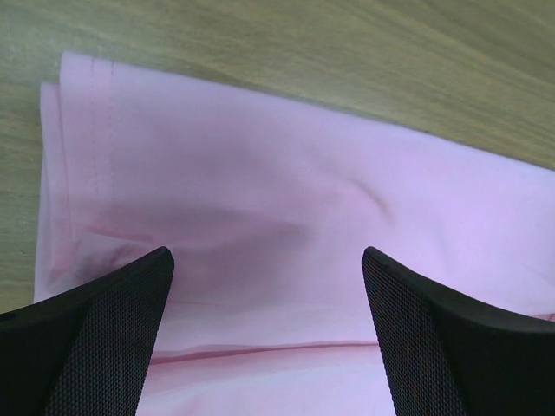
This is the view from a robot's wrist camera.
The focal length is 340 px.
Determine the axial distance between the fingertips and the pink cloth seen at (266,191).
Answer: 0.039 m
